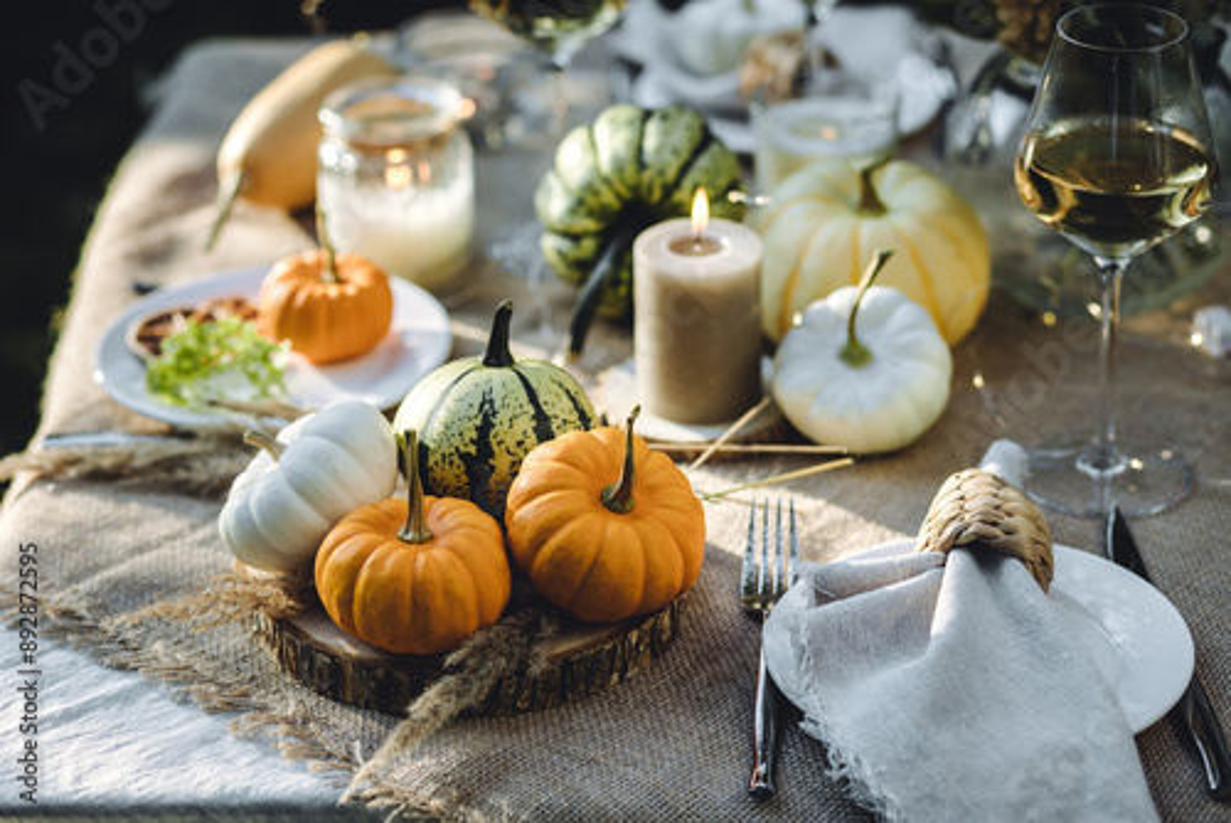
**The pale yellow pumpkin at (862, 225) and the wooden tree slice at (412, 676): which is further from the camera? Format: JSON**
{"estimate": "pale yellow pumpkin"}

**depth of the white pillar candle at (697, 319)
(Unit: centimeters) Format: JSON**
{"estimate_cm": 115.0}

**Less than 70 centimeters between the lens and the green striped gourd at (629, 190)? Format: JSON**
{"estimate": false}

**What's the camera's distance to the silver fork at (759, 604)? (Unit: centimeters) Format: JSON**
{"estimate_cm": 101.8}

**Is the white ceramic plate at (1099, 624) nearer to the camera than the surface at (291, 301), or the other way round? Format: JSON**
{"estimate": "white ceramic plate at (1099, 624)"}

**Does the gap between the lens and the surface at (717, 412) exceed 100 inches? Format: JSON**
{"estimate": false}

